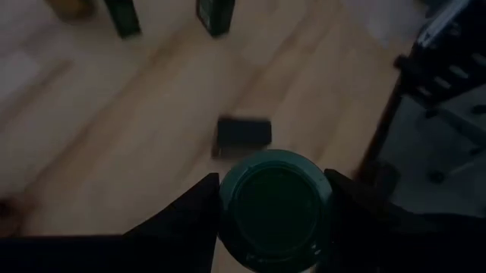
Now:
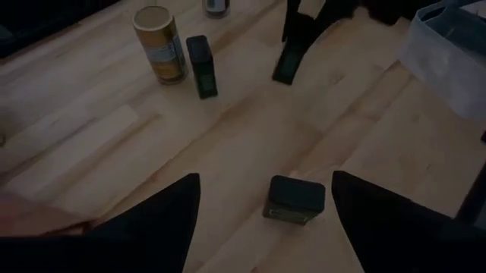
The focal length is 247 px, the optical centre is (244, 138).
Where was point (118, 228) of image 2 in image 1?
on the gripper
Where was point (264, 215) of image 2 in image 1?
[213, 157]
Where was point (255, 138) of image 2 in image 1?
[193, 80]
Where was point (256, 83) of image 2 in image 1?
[185, 16]
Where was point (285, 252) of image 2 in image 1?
hidden
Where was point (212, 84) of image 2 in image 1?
[131, 18]
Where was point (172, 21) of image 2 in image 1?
out of view
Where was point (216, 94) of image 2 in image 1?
[138, 31]
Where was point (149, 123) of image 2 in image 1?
[59, 74]
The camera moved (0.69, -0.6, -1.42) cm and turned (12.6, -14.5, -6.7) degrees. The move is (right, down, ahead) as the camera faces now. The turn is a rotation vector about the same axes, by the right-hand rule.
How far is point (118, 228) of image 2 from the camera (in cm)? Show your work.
Match in image 1: it moves with the camera, so can't triangulate
Depth by eye ≈ 5.8 cm
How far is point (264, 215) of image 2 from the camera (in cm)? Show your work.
Match in image 1: (213, 157)
Lens distortion: small
Without the rotation = (213, 157) rotated by (-12.6, 14.5, 6.7) degrees = (271, 213)
Parallax in x = 271 − 264 = 7 px, too small to triangulate
Depth by eye ≈ 31.9 cm
